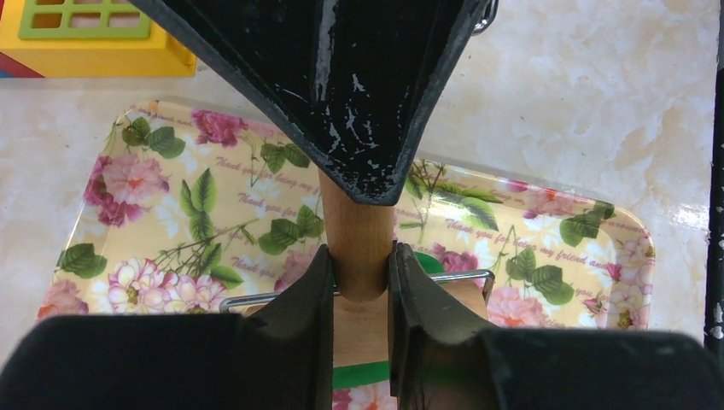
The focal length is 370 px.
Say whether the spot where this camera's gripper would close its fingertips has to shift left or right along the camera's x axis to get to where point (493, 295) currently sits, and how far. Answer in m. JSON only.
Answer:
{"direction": "right", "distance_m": 0.066}

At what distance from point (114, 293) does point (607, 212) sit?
0.876ft

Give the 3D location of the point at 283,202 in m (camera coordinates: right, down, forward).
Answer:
(-0.048, -0.001, 0.207)

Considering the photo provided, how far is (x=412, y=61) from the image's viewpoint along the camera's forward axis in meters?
0.072

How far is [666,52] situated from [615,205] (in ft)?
0.328

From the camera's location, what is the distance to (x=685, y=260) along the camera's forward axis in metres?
0.195

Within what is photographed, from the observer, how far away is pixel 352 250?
12.0cm

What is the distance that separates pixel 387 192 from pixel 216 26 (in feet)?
0.171

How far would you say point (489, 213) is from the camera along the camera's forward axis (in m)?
0.202

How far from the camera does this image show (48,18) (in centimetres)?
20.0

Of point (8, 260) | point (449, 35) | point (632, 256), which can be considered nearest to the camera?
point (449, 35)

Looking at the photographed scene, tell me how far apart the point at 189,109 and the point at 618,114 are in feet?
0.801

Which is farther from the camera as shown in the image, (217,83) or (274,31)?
(217,83)

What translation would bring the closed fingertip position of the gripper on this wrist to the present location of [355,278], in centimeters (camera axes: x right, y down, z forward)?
(-0.4, 0.6, -2.1)

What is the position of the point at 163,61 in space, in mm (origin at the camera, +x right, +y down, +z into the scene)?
(-117, -82, 209)

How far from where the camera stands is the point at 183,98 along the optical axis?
0.224 metres

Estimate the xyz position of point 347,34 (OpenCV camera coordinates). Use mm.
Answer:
(-4, -31, 67)

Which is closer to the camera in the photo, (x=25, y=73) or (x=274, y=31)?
(x=274, y=31)

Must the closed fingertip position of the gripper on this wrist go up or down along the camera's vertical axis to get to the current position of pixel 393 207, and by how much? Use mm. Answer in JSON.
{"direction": "up", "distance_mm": 18}

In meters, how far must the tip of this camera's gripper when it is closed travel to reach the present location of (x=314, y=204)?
0.067

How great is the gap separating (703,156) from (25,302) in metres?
0.390

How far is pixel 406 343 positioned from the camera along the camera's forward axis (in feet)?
0.292

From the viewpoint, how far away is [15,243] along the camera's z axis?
0.213 metres

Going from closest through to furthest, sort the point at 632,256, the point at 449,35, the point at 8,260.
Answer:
the point at 449,35, the point at 632,256, the point at 8,260

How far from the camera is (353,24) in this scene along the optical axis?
66 millimetres

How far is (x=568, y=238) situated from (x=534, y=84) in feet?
0.301

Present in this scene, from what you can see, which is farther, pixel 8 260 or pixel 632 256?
pixel 8 260
